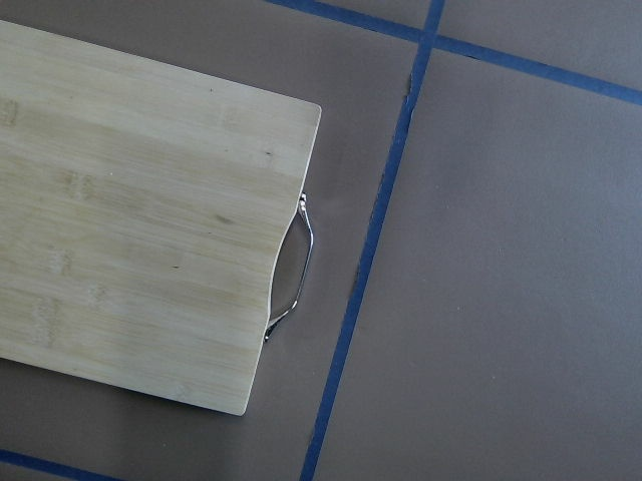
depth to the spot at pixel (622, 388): 14.6 inches
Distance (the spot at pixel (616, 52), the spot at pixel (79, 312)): 17.8 inches
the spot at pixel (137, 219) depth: 13.3 inches
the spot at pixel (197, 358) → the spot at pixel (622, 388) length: 13.3 inches
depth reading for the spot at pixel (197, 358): 13.6 inches
